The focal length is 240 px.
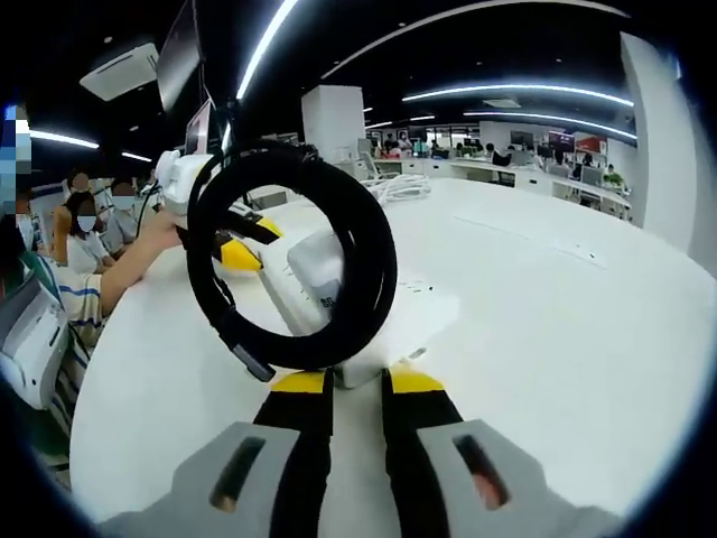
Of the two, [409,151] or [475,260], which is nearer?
[475,260]

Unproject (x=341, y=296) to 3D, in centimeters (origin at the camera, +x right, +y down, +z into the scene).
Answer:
(-0.7, 1.2, 9.8)

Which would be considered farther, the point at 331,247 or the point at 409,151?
the point at 409,151

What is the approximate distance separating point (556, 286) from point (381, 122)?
6238 mm

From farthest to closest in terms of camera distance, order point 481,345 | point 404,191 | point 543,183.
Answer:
point 543,183, point 404,191, point 481,345

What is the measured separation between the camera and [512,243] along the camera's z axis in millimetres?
270

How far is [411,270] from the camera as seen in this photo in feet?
0.76

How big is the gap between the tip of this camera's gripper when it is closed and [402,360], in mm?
16

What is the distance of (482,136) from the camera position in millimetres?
4519

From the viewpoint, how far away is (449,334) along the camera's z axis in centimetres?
14.9

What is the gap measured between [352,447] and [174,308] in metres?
0.23

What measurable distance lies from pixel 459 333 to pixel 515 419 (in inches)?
2.92

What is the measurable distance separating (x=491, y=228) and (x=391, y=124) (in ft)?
19.75

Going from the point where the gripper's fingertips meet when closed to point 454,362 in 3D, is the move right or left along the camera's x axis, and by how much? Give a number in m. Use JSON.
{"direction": "right", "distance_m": 0.047}

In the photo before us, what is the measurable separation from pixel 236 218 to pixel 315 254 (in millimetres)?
233

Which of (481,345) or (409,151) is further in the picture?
(409,151)

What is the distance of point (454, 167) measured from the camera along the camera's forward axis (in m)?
2.56

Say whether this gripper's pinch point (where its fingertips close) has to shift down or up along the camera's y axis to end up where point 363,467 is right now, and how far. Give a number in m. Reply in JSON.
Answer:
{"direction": "down", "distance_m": 0.033}

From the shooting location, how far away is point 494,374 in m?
0.11

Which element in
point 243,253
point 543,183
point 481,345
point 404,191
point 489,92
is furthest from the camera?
point 489,92

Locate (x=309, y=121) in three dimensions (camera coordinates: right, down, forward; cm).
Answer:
(-113.5, -347.7, 476.3)

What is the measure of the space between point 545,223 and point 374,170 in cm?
325.9

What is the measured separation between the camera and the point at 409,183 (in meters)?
0.55

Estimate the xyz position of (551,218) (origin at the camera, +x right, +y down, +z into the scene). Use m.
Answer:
(0.414, -0.107, 0.371)

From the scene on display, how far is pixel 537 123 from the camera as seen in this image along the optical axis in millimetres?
3513

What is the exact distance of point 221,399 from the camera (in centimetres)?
11.1

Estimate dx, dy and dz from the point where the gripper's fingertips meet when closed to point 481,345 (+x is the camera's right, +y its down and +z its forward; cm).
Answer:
(7.0, -0.4, 0.7)
